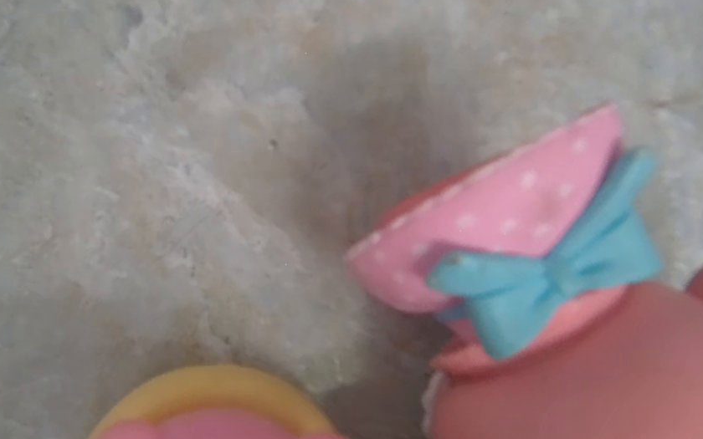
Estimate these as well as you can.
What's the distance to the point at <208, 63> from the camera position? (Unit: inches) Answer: About 3.6 in.
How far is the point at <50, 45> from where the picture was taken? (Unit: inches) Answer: About 3.3 in.
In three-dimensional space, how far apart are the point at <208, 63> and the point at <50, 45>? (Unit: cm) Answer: About 2.6 cm.
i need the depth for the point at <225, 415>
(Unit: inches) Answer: About 2.9 in.
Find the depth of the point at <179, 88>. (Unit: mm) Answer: About 91 mm.
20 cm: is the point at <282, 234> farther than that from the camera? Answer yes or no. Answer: No.
